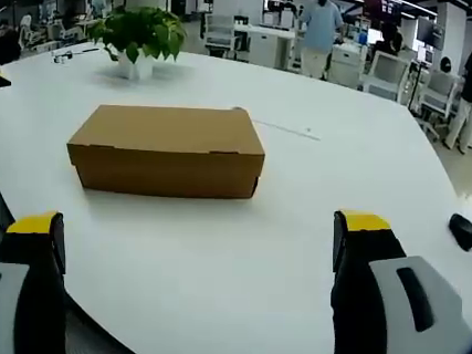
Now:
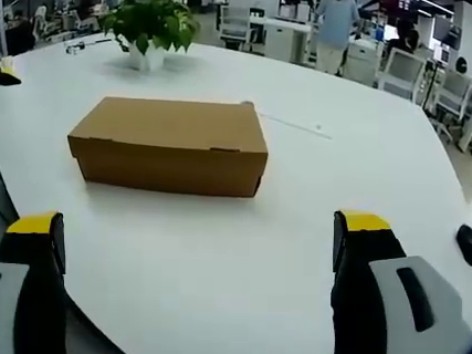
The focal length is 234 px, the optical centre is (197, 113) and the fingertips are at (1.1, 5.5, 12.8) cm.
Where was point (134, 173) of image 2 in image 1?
[134, 178]
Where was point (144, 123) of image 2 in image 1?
[143, 129]
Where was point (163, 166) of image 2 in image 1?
[162, 171]
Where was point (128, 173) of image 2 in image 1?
[128, 178]
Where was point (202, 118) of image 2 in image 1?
[199, 124]
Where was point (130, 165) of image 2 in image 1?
[131, 171]
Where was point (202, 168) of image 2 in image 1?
[200, 172]
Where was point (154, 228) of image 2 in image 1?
[156, 231]
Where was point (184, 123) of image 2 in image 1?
[181, 128]
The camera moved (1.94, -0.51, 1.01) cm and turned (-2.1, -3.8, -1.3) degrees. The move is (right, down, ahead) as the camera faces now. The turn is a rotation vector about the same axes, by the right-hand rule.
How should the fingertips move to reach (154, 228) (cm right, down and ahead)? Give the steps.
Same point in image 1: (156, 231)
Lens distortion: large, but it has little effect on this depth
Without the rotation = (156, 231) rotated by (2.1, 3.8, 1.3) degrees = (170, 219)
Parallax in x = 170 − 154 = 16 px
Pixels from centre = 170 − 197 = -27 px
Depth = (focal length × move right − pixels from centre × move ahead) / parallax = (234 × 1.94 − (-27) × 1.01) / 16 = (453.96 − (-27.27)) / 16 = 481.23 / 16 = 30.1 cm
Right of the camera ≈ -6.2 cm
Down from the camera ≈ 16.4 cm
From the fingertips = (right, down, depth) − fingertips = (-6.2, 16.4, 30.1) − (1.1, 5.5, 12.8) = (-7.3, 10.9, 17.3) cm
Between the fingers? no
